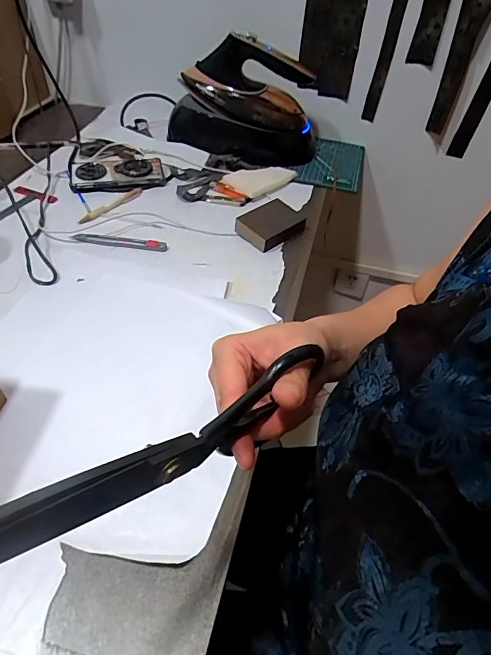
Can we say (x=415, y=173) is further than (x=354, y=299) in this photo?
No

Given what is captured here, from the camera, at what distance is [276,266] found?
0.617 m

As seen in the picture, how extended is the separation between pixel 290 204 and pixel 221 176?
0.157 metres

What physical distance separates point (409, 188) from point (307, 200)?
1.176ft

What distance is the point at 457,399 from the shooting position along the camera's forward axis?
0.185 meters

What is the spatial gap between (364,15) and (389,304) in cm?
69.0

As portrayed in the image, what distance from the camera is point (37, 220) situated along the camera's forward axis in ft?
2.179

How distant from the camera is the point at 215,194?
0.750 m

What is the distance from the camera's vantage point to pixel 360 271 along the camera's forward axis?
114.6 centimetres

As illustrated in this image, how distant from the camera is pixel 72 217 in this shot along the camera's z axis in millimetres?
665

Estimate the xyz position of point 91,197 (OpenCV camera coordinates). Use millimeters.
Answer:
(-272, -229, 720)

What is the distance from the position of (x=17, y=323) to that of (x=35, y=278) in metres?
0.087

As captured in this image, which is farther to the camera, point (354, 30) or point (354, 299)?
point (354, 299)

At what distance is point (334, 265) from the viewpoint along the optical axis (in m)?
1.160

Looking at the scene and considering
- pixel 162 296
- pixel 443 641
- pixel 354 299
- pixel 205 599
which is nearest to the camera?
pixel 443 641

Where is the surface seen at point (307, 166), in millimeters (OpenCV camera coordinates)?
(127, -332, 841)

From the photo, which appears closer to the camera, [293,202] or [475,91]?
[293,202]

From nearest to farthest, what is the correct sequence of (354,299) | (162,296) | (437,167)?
1. (162,296)
2. (437,167)
3. (354,299)

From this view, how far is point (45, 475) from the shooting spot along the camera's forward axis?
0.385m

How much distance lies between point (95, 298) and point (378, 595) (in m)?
0.477

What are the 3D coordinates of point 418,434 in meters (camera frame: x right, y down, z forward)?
(0.087, 0.053, 0.205)

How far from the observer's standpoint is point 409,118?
34.54 inches

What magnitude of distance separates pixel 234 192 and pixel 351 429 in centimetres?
57.8
